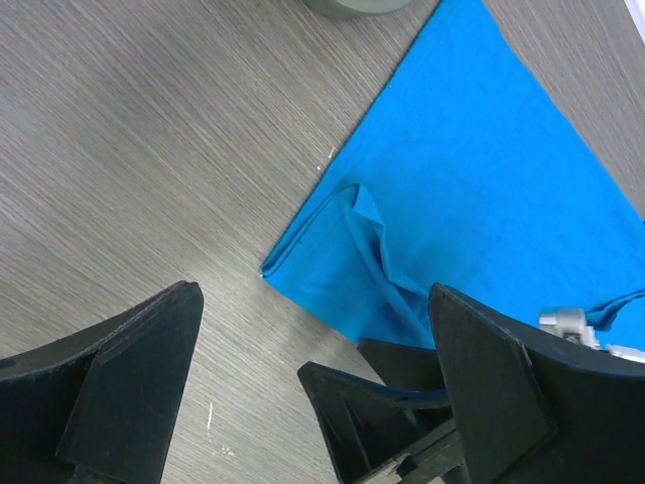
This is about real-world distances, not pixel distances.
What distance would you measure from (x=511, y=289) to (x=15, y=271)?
44.3cm

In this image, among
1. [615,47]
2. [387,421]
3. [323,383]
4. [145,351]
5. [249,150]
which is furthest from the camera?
[615,47]

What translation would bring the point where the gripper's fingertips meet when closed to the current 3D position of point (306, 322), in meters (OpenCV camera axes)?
(-0.011, 0.050, 0.198)

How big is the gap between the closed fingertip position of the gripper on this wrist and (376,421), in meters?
0.125

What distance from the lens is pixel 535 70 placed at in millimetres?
400

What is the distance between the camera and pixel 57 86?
0.856 feet

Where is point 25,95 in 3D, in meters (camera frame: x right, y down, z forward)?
(-0.194, -0.097, 0.255)

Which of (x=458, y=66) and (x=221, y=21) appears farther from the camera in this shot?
(x=458, y=66)

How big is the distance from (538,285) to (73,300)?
44.9cm

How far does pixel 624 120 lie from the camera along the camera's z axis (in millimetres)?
456

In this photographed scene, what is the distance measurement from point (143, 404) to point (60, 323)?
0.228 meters

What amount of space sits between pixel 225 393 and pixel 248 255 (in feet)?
0.387

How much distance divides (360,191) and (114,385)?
0.915ft

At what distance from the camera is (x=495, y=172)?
0.397m

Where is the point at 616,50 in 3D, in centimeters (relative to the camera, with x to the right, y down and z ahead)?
(32.7, -21.6, 43.7)

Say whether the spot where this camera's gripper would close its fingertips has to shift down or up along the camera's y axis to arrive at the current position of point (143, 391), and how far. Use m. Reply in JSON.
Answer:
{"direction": "down", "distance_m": 0.020}

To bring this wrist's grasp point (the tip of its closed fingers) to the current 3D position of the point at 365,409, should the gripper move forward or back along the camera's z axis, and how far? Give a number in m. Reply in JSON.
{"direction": "forward", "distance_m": 0.088}

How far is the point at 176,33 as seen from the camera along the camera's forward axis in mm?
282

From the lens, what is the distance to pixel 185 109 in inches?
11.44

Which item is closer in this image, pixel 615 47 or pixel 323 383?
pixel 323 383

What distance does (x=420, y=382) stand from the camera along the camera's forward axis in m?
0.320

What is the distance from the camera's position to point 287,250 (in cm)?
32.5

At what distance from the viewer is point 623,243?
48.2cm

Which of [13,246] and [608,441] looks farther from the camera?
[13,246]

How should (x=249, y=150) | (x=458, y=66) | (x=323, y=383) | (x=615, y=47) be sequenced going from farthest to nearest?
(x=615, y=47) > (x=458, y=66) > (x=249, y=150) > (x=323, y=383)

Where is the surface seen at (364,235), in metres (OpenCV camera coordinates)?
(0.036, -0.008, 0.353)

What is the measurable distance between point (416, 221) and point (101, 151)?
26.5cm
